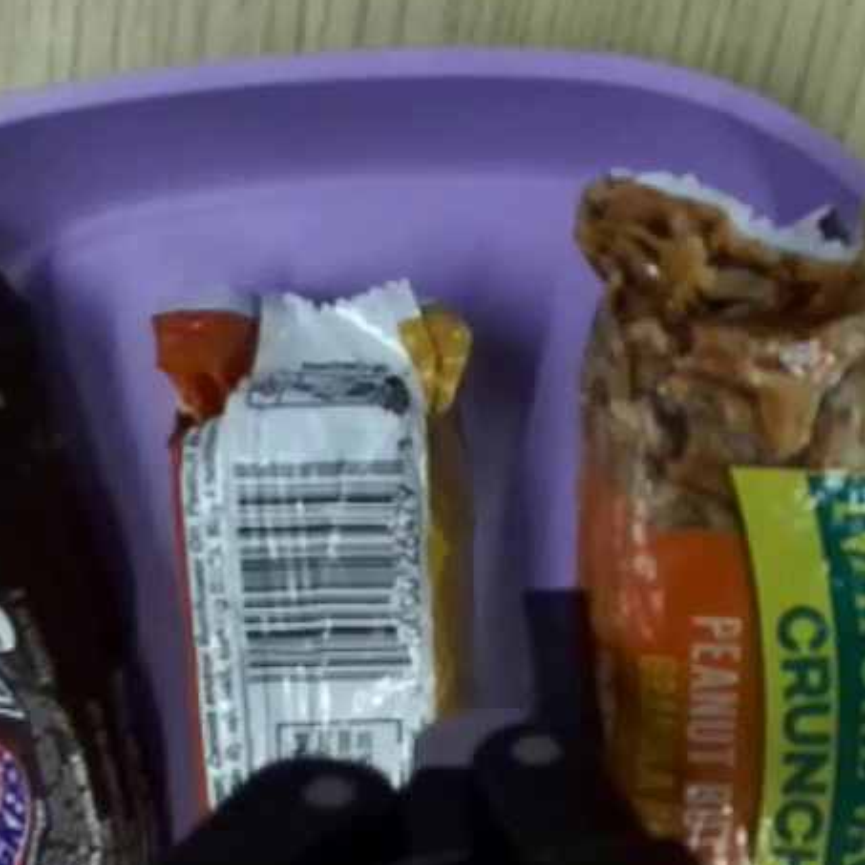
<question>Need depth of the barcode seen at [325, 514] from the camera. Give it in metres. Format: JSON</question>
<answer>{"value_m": 0.191}</answer>
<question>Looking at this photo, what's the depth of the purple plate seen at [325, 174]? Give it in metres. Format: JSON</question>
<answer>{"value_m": 0.207}</answer>
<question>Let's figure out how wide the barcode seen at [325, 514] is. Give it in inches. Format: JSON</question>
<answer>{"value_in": 1.0}</answer>
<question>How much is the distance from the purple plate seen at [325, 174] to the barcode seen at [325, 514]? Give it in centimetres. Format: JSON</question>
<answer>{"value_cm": 5.3}</answer>
